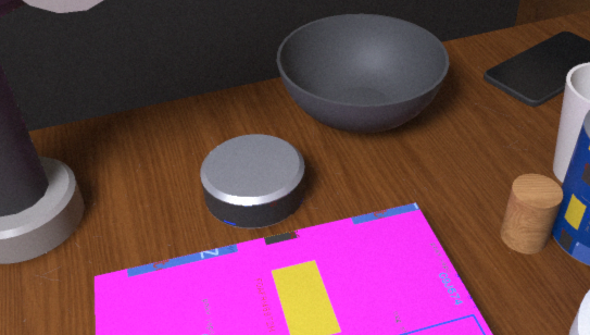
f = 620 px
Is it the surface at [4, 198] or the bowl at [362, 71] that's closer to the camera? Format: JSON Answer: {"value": "surface at [4, 198]"}
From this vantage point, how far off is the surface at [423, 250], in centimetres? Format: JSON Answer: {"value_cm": 44.8}
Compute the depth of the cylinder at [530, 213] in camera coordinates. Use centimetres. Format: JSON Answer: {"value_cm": 44.4}
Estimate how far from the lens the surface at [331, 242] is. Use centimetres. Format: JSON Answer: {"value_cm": 45.8}
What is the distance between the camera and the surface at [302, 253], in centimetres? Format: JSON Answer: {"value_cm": 45.1}
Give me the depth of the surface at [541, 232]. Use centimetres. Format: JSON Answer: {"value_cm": 45.5}
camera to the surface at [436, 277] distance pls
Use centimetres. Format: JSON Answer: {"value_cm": 43.0}
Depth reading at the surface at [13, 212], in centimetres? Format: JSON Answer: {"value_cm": 47.5}
